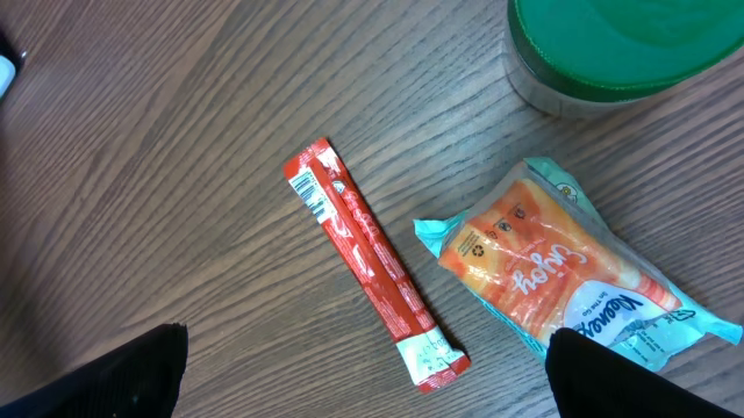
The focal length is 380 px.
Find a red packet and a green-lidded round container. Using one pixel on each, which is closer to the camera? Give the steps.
Red packet: at (316, 173), depth ~ 21.9 cm
Green-lidded round container: at (602, 51), depth ~ 10.5 cm
Depths: 10.5 < 21.9
Answer: green-lidded round container
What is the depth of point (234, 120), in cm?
24.3
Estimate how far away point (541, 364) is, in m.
0.204
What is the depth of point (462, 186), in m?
0.204
